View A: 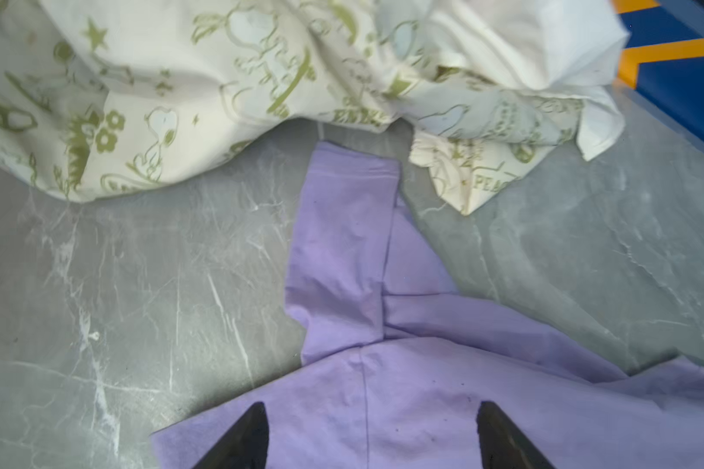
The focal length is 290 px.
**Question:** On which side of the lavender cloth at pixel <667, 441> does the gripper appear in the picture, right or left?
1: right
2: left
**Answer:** 2

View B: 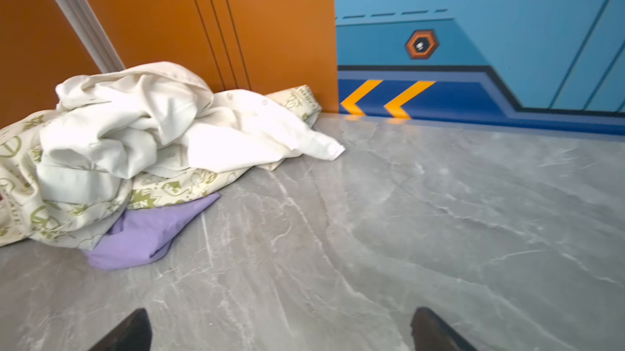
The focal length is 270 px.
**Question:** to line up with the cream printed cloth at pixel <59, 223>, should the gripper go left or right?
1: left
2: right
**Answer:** 1

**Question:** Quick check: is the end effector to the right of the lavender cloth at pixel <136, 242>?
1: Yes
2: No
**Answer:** 1

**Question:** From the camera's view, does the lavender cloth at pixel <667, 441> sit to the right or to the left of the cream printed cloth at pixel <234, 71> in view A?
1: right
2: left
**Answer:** 1

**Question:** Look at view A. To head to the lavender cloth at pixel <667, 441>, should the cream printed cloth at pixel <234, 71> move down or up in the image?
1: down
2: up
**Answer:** 1

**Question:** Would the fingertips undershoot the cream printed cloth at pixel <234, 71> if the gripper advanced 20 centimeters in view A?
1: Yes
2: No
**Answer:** 2

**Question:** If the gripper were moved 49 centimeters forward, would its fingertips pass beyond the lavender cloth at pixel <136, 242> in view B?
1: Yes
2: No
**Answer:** 1

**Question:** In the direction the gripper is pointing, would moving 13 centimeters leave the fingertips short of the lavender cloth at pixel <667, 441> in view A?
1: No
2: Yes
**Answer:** 1

